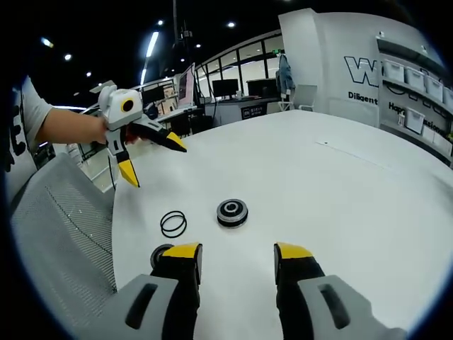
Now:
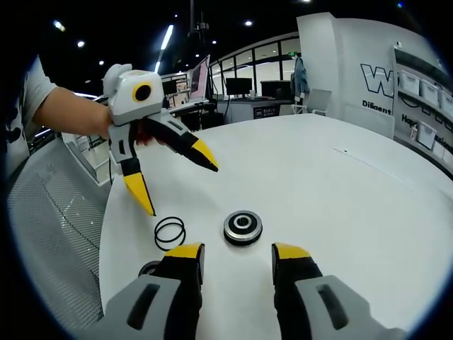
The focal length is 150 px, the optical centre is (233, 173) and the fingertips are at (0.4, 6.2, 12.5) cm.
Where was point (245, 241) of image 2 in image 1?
[234, 222]
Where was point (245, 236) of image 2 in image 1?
[234, 218]
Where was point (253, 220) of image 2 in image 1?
[239, 205]
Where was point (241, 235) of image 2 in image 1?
[231, 217]
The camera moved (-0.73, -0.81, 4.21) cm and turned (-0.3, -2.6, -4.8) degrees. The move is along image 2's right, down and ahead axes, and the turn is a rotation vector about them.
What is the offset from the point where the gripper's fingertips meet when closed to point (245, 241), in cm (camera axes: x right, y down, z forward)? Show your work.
Match in image 1: (234, 222)
Lens distortion: too large to triangulate
Depth ≈ 14.1 cm
Right of the camera ≈ 1.3 cm
Down from the camera ≈ 7.0 cm
From the fingertips = (right, down, depth) - fingertips = (1.3, 7.0, 14.1) - (0.4, 6.2, 12.5) = (0.9, 0.8, 1.6) cm
Between the fingers? no
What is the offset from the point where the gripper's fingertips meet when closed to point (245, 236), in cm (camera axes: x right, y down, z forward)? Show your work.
Match in image 1: (234, 218)
Lens distortion: too large to triangulate
Depth ≈ 14.1 cm
Right of the camera ≈ 1.2 cm
Down from the camera ≈ 6.4 cm
From the fingertips = (right, down, depth) - fingertips = (1.2, 6.4, 14.1) - (0.4, 6.2, 12.5) = (0.8, 0.2, 1.6) cm
Between the fingers? no
